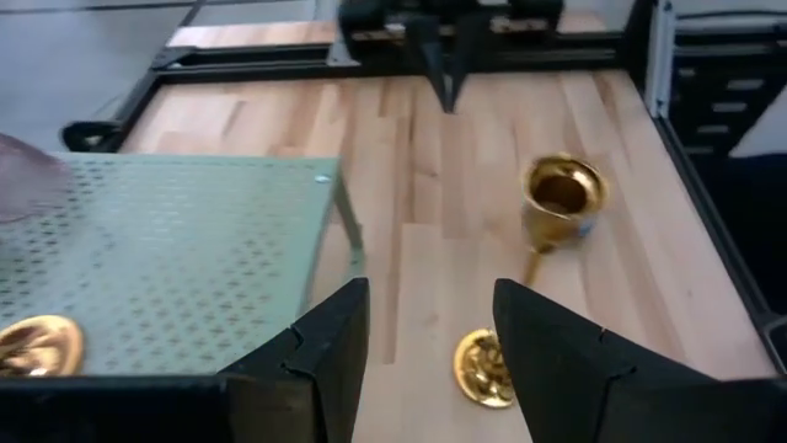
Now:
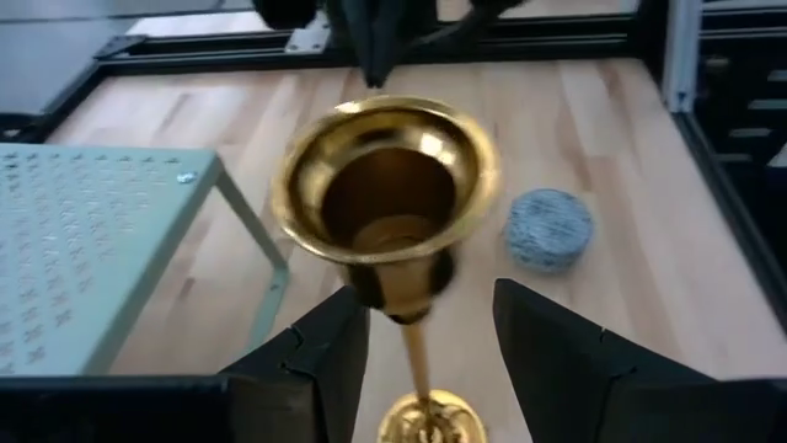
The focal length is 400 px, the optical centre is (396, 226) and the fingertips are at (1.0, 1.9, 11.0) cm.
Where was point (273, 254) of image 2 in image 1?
[354, 235]
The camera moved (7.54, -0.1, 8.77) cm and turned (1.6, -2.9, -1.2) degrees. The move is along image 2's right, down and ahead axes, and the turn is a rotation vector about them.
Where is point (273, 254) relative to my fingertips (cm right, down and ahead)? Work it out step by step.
Same point in image 1: (354, 235)
Lens distortion: small
Corrected for the turn = (354, 235) rotated by (-1.6, 2.9, 1.2) degrees = (374, 245)
Shift in x = 374 - 273 = 101 px
Pixels from centre = 374 - 396 = -22 px
Depth = (focal length × move right - pixels from centre × move ahead) / shift = (400 × 7.54 - (-22) × 8.77) / 101 = (3016 - (-192.94)) / 101 = 3208.94 / 101 = 31.8 cm
Right of the camera = (x - centre x) × depth / focal length = (273 - 396) × 31.8 / 400 = -9.8 cm
Down from the camera = (y - centre y) × depth / focal length = (254 - 226) × 31.8 / 400 = 2.2 cm
Offset = (right, down, depth) - fingertips = (-9.8, 2.2, 31.8) - (1.0, 1.9, 11.0) = (-10.8, 0.3, 20.8) cm
Would the fingertips close on that exact spot? no
